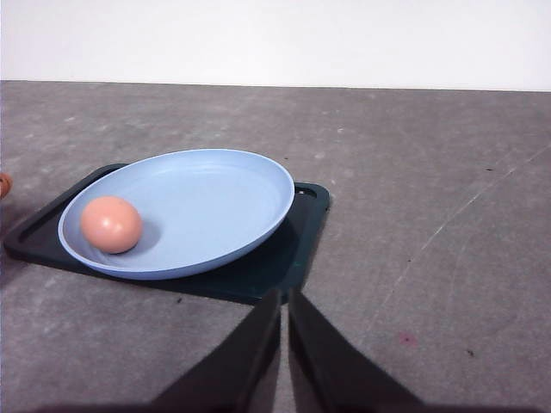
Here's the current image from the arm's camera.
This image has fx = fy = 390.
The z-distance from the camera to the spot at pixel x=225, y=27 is 0.695m.
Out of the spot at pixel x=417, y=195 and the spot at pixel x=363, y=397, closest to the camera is the spot at pixel x=363, y=397.
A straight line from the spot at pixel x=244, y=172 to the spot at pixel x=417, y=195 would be 0.177m long.
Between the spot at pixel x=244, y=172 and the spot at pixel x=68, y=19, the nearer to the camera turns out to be the spot at pixel x=244, y=172.
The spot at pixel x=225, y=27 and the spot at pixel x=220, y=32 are 0.011m apart.
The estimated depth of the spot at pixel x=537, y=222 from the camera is 0.346m.
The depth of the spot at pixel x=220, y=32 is 0.700m.
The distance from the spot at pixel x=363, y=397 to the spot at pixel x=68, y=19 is 0.890m.
